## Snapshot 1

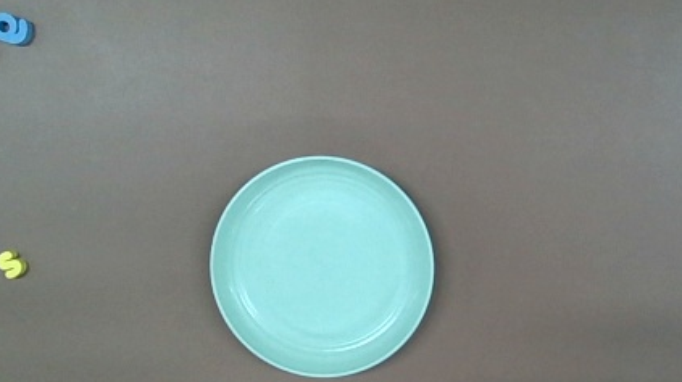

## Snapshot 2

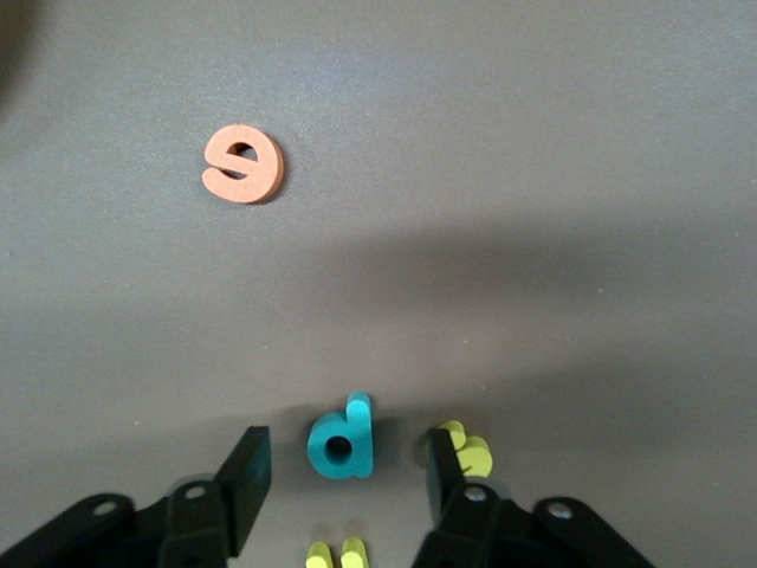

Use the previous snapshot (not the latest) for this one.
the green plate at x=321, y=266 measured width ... 19.9 cm.
